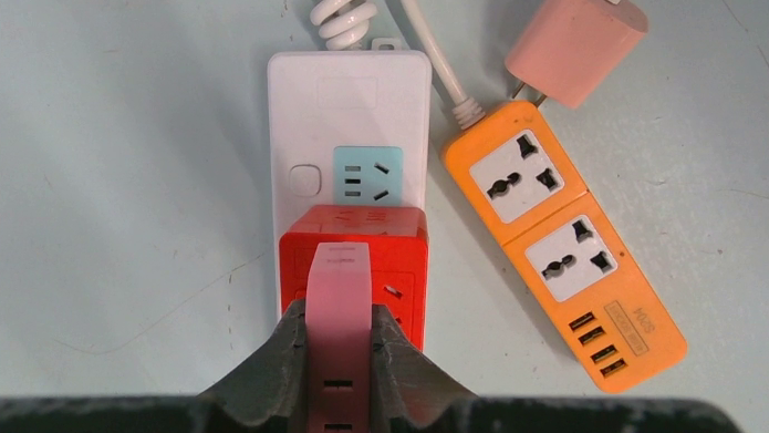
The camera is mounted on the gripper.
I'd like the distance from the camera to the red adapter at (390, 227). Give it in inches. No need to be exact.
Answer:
Around 8 inches.
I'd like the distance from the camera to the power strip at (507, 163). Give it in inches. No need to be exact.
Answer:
Around 9 inches.
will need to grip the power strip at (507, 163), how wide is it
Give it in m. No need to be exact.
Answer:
It's about 0.05 metres across.
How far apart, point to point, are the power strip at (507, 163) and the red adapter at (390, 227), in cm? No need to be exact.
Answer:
7 centimetres
